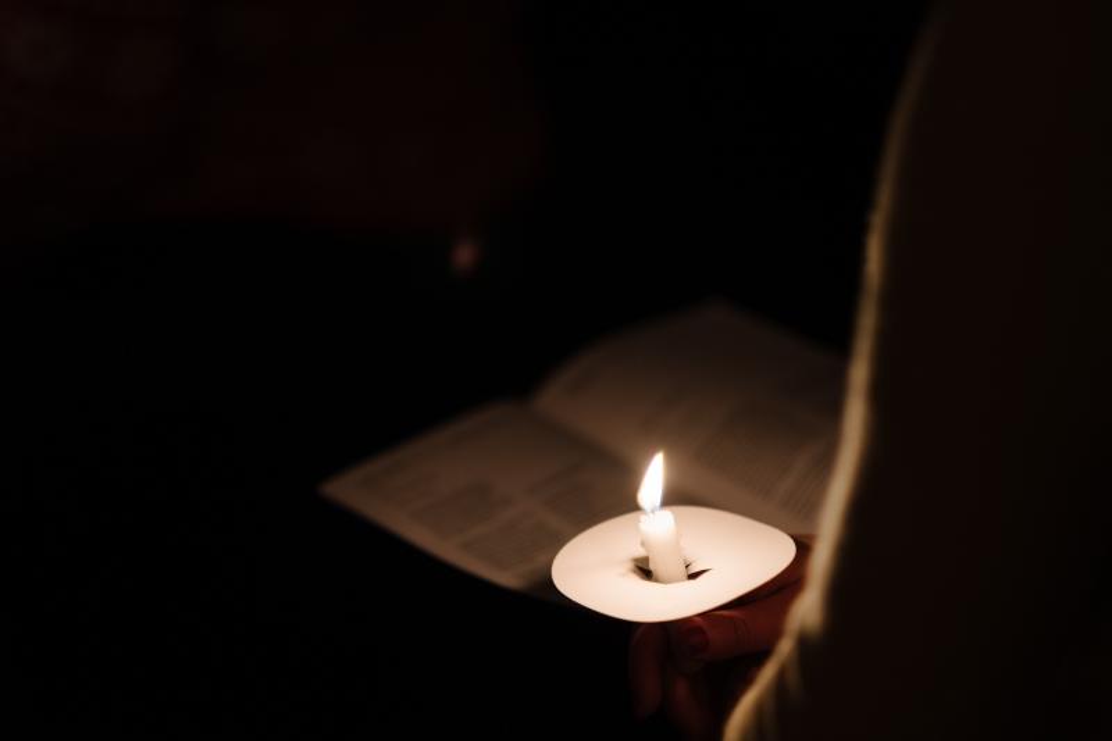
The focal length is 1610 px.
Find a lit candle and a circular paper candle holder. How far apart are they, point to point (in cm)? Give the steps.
Lit candle: pixel (659, 527), depth ~ 58.3 cm
Circular paper candle holder: pixel (705, 554), depth ~ 60.5 cm
Difference in the image plane ~ 2.2 cm
Depth difference = 60.5 - 58.3 = 2.2 cm
Distance = sqrt(difference in the image plane**2 + depth difference**2) = sqrt(2.2**2 + 2.2**2) = 3.1 cm
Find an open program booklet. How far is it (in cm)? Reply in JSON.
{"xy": [605, 444], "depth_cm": 85.8}
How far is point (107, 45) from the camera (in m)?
0.969
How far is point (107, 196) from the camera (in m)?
1.022
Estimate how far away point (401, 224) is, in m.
1.111
